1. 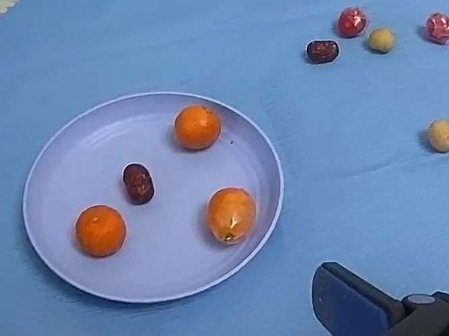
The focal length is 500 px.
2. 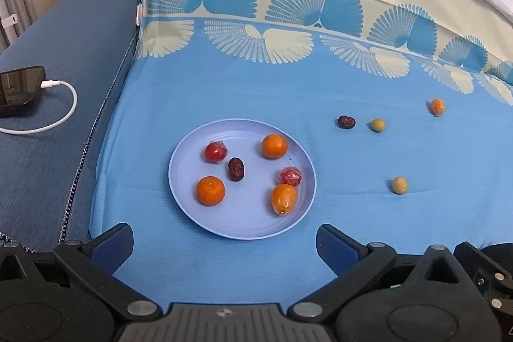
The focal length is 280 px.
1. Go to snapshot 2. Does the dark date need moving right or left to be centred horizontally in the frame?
left
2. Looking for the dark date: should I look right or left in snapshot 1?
left
